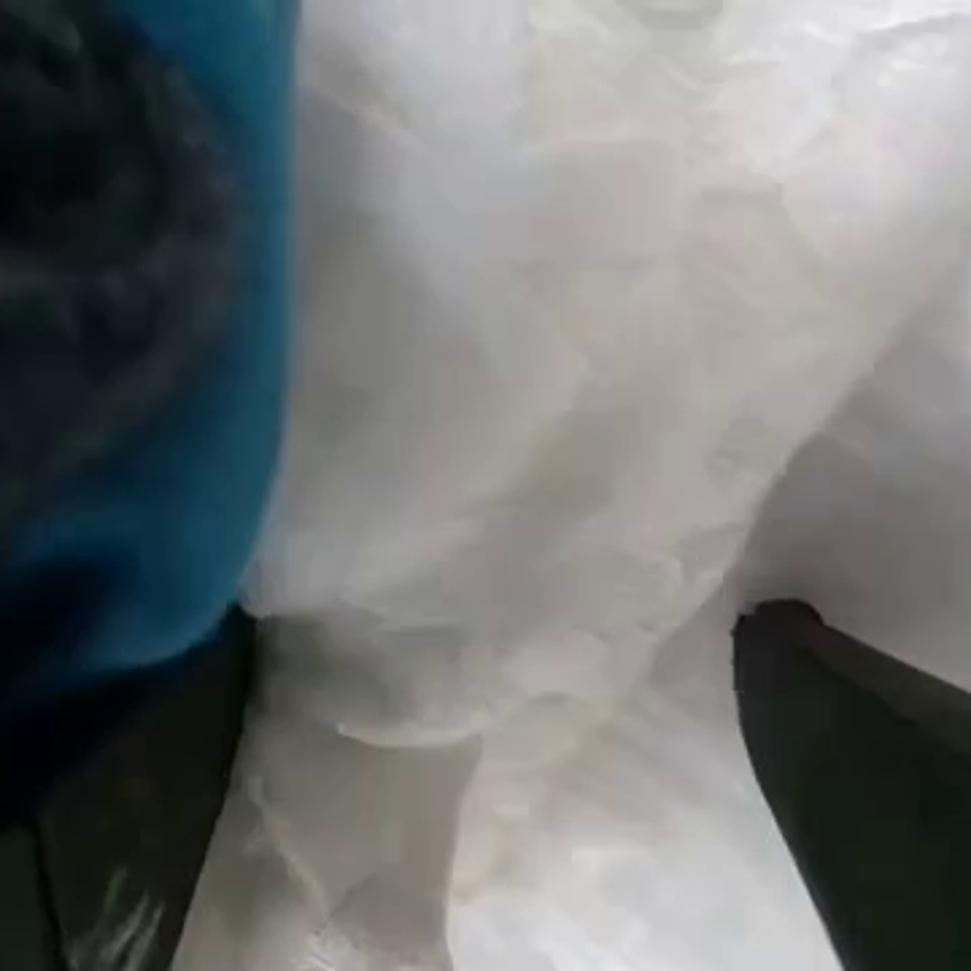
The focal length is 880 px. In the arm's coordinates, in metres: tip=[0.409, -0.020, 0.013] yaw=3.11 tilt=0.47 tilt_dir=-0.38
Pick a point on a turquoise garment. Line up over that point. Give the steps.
Turquoise garment: pixel (157, 527)
Spot straight below the gripper: (489, 635)
Offset right in the picture: about -0.026 m
Offset up in the picture: about 0.018 m
Picture right, in the arm's axes = (cos(yaw), sin(yaw)) = (cos(3.11), sin(3.11)) = (-1.000, 0.032)
Picture up, in the arm's axes = (-sin(yaw), cos(yaw)) = (-0.032, -1.000)
Move = offset right * picture right + offset up * picture up = -0.026 * (-1.000, 0.032) + 0.018 * (-0.032, -1.000) = (0.025, -0.019) m
Target = tip + move = (0.409, -0.020) + (0.025, -0.019) = (0.434, -0.039) m
Distance to move = sqrt(0.025^2 + (-0.019)^2) = 0.031 m
Lined up to begin with (within 0.02 m)? 0.031 >= 0.02, so no
